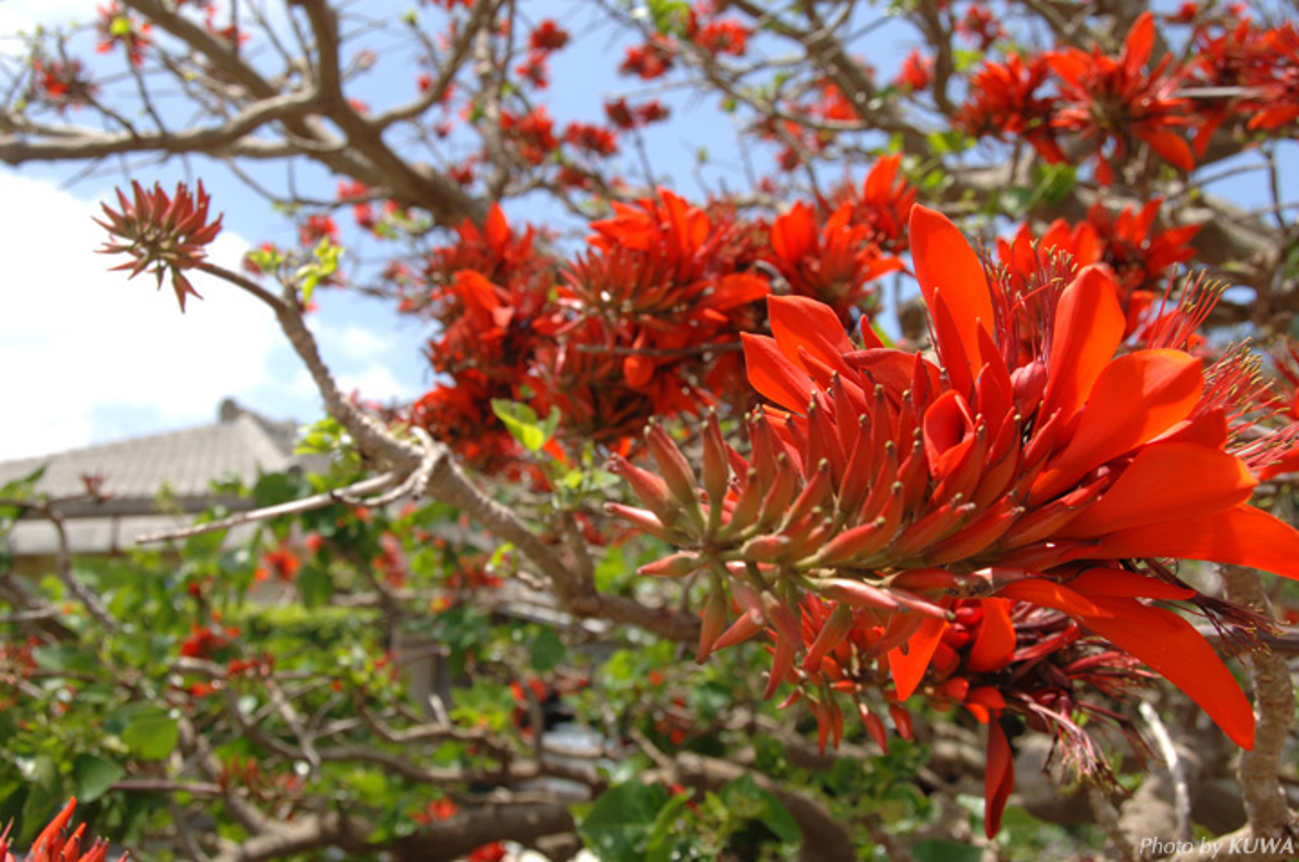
In camera coordinates, the red petal at <1166, 489> has a depth of 21 cm.
Between the dark red flower bunch at <962, 677> and the red flower at <1123, 100>, the one that lies farther from the camera is the red flower.
